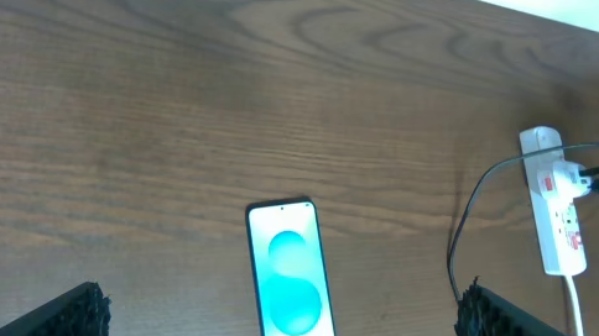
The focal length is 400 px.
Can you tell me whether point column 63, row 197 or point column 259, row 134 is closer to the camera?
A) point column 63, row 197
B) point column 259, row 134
A)
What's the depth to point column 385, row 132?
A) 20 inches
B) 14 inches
A)
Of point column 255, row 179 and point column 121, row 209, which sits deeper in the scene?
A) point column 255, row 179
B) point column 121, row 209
A)
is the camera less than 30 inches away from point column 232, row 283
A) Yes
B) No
A)
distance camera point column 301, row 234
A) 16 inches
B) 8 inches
A)
